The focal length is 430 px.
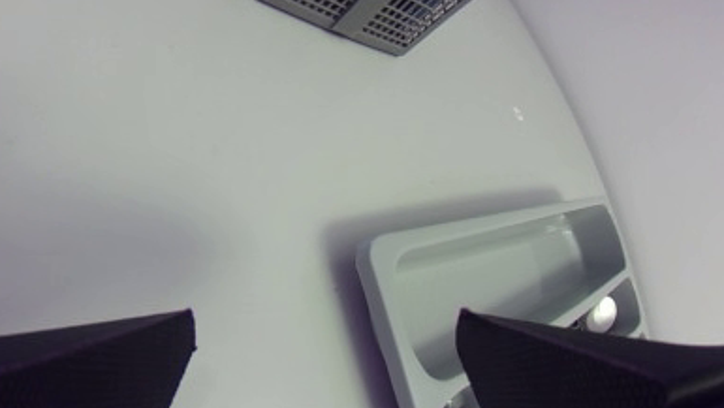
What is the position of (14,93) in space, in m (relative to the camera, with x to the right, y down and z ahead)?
(-0.165, -0.055, 0.149)

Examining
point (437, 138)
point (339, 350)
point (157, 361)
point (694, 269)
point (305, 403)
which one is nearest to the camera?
point (157, 361)

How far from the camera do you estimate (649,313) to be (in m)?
0.603

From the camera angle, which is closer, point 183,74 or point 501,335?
point 501,335

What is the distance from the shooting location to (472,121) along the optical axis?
40.7cm

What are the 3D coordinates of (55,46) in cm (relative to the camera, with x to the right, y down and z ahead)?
(-15.9, -8.5, 17.1)

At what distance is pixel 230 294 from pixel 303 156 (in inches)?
3.81

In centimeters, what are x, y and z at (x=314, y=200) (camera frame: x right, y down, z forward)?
(-2.7, -0.2, 24.2)

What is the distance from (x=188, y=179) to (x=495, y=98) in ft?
1.242

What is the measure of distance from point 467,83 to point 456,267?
0.749 ft

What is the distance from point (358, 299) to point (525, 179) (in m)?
0.280

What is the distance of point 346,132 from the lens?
0.923 ft

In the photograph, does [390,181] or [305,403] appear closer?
[305,403]

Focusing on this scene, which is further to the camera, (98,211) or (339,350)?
(339,350)

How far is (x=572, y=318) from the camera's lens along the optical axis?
0.286 m

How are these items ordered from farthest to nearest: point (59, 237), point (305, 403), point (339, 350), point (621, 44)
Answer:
point (621, 44) → point (339, 350) → point (305, 403) → point (59, 237)

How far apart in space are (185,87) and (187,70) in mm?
13

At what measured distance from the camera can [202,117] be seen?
8.46 inches

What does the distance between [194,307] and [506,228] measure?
209 millimetres

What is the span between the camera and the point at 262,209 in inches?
8.58

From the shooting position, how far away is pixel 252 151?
228 millimetres

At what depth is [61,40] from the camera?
0.174 metres

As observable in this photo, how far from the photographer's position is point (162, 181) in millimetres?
187
